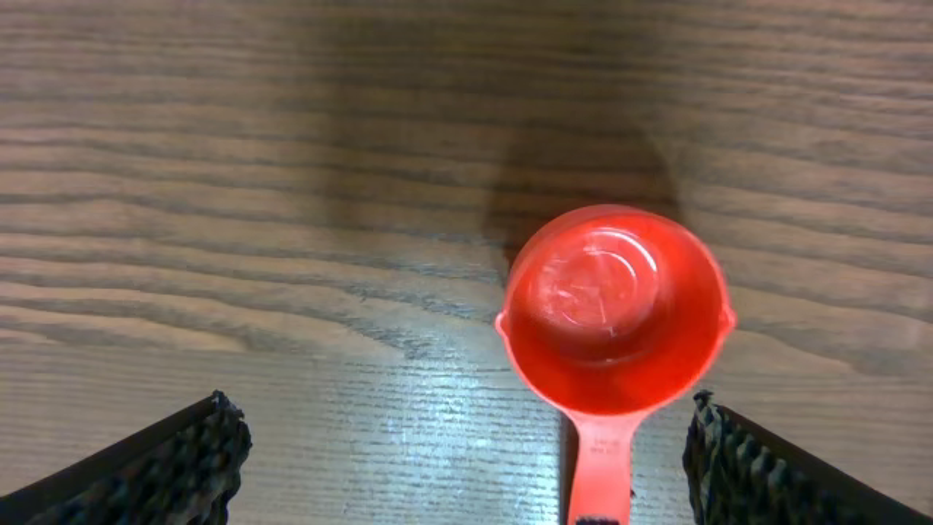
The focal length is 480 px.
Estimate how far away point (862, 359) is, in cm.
16.4
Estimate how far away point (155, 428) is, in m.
0.078
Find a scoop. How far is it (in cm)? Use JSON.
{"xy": [617, 318], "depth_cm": 16.3}
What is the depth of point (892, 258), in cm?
15.9
